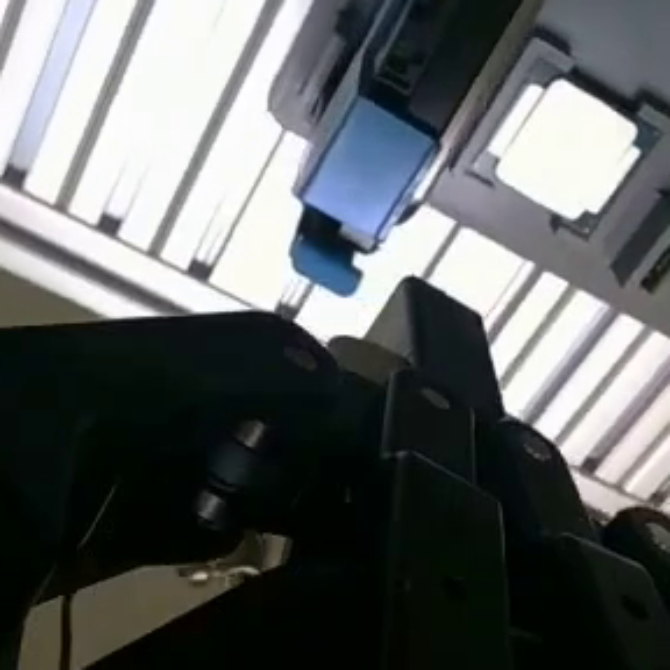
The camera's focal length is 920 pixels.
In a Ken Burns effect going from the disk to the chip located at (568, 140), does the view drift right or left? Right.
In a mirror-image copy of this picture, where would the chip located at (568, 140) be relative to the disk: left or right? Left.
